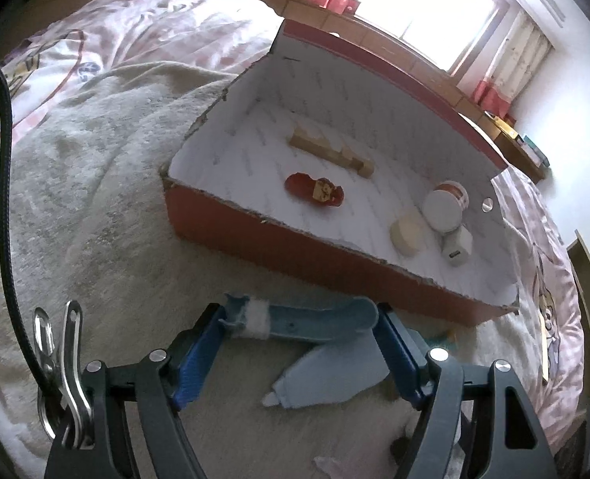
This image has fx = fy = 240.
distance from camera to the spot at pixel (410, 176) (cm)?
That's 24 centimeters.
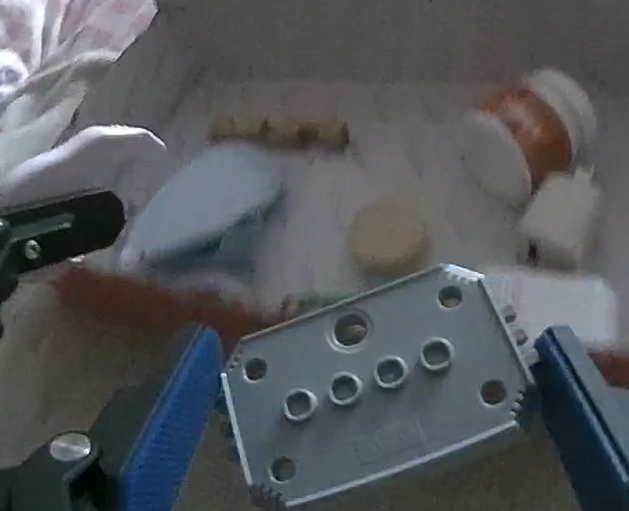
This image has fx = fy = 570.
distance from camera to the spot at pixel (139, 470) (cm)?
That's 8 centimeters.
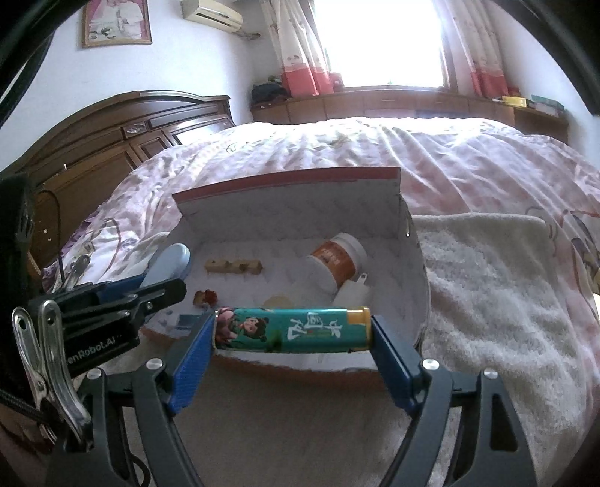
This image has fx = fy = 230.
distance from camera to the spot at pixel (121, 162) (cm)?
That's 81 centimeters.
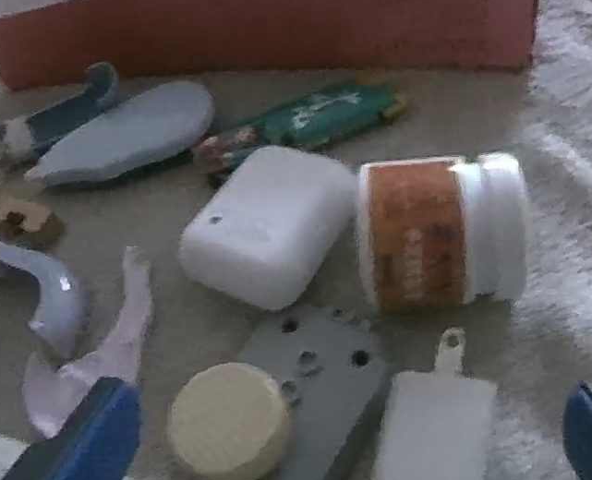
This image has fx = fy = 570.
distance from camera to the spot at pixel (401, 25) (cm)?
That's 20 centimeters.
